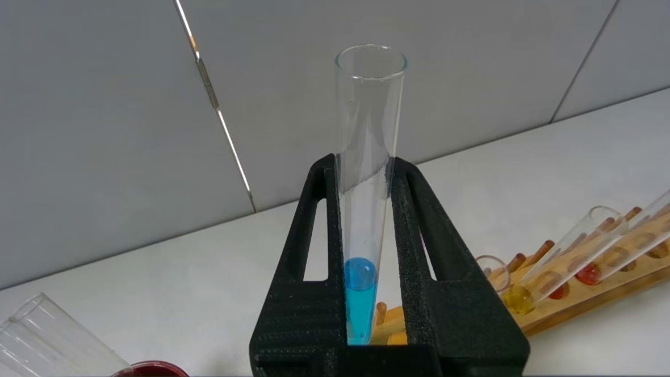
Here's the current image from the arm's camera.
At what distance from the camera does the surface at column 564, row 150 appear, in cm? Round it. 46 centimetres from the camera.
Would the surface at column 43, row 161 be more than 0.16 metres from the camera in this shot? Yes
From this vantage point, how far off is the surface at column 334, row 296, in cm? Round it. Somewhere near 8 centimetres.
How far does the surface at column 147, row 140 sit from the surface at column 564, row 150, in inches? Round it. Close to 19 inches.
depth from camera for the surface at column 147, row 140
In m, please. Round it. I'd estimate 0.31 metres.
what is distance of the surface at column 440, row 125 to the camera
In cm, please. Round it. Maybe 42 centimetres.
